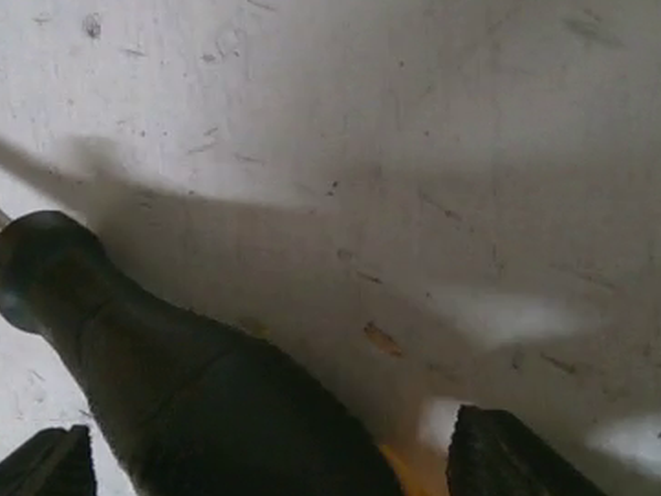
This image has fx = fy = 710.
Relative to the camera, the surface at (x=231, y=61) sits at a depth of 111 millimetres.
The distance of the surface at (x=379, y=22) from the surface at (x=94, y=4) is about 62 millimetres.
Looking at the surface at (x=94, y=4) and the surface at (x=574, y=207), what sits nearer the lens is the surface at (x=574, y=207).
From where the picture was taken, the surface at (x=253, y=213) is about 115 millimetres away.
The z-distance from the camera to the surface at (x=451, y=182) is 94 millimetres.
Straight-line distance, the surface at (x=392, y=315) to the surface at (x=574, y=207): 30 millimetres.
